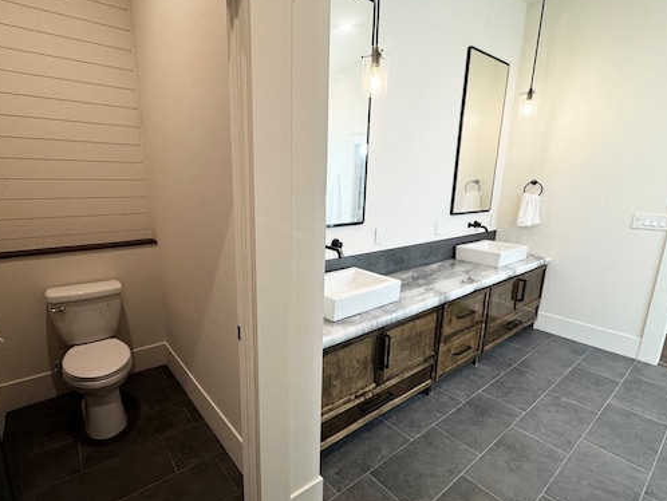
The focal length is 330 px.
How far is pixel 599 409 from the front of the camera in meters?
2.32

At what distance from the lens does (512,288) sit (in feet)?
9.40

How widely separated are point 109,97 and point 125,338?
1.65m

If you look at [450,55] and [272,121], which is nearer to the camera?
[272,121]

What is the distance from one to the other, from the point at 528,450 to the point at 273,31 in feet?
7.65

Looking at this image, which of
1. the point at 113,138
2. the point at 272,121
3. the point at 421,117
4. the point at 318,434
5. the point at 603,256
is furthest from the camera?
the point at 603,256

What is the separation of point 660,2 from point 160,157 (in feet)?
12.0

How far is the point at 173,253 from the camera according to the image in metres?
2.10

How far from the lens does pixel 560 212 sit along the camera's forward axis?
323 centimetres

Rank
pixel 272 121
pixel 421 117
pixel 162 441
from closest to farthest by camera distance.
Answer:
pixel 272 121 < pixel 162 441 < pixel 421 117

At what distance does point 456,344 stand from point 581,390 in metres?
0.97

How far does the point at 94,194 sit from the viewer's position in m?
2.07

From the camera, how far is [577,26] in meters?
3.00

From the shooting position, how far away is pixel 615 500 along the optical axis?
166 centimetres

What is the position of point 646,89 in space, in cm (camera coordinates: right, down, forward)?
(230, -119, 279)

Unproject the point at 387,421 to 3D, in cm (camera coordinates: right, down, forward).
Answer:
(32, 106, 209)

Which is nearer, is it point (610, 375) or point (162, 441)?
point (162, 441)

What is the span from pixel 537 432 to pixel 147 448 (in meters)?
2.24

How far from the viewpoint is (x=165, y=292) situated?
2379 mm

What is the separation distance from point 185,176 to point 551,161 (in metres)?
3.11

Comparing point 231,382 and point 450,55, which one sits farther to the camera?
point 450,55

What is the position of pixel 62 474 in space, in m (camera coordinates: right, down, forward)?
(-1.36, 1.12, 1.50)

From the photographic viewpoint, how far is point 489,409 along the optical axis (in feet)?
7.37
